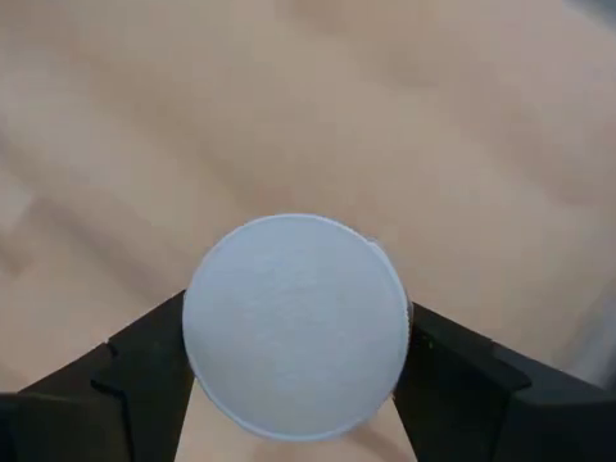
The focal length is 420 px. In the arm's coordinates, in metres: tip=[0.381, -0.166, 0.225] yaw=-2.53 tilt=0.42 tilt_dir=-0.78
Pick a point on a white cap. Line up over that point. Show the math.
White cap: at (295, 308)
Spot straight below the gripper: (291, 305)
Error right in the image ≈ 0.000 m
Error up in the image ≈ 0.002 m
Image right, in the arm's axes = (cos(yaw), sin(yaw)) = (cos(-2.53), sin(-2.53)) = (-0.819, -0.574)
Image up, in the arm's axes = (-sin(yaw), cos(yaw)) = (0.574, -0.819)
Move = error right · image right + error up · image up = 0.000 · (-0.819, -0.574) + 0.002 · (0.574, -0.819) = (0.001, -0.002) m
Goal = tip + move = (0.381, -0.166) + (0.001, -0.002) = (0.382, -0.168) m
Length of the move = √(0.001² + (-0.002)²) = 0.002 m
Lined up already (within 0.02 m)? 0.002 < 0.02, so yes
